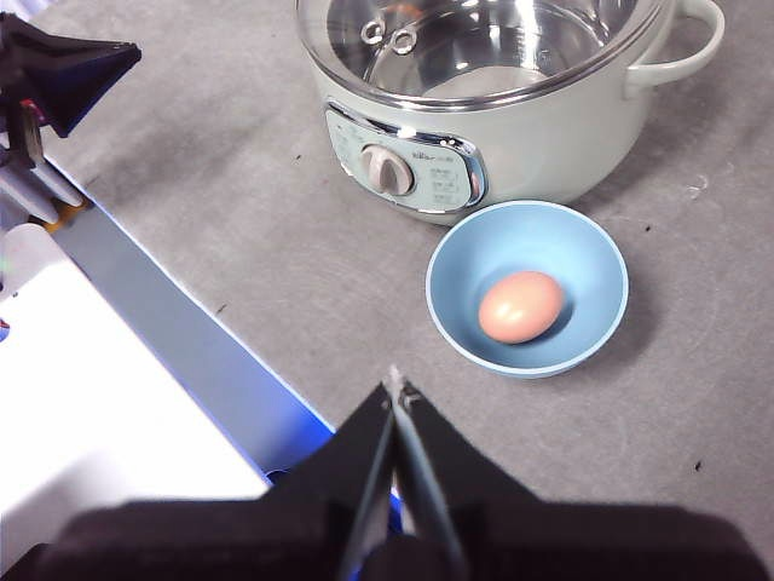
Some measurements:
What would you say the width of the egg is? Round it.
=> About 6 centimetres across.
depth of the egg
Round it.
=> 34 centimetres, roughly.
